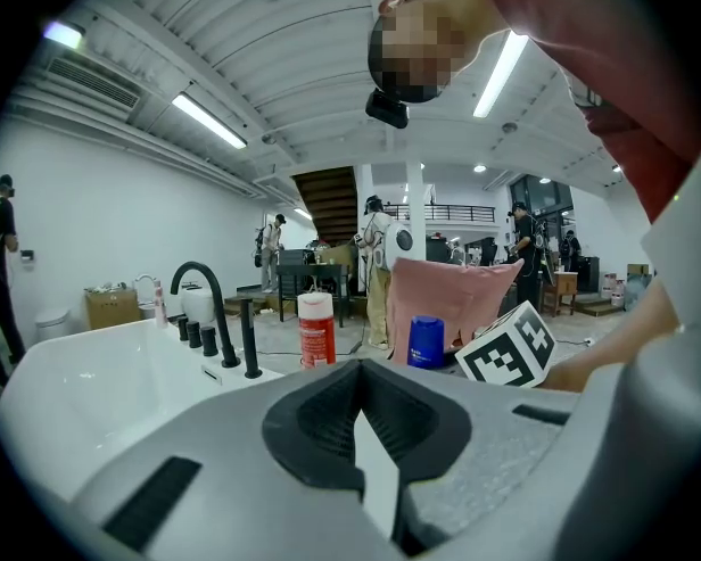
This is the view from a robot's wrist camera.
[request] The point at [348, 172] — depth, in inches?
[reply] 123.4 in
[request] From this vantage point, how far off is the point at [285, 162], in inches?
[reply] 114.2 in
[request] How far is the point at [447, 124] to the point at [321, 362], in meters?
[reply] 3.187 m
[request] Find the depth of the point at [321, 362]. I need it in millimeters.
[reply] 282 mm
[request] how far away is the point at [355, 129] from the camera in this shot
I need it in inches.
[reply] 82.5 in
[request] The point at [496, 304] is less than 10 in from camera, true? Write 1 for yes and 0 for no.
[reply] 0
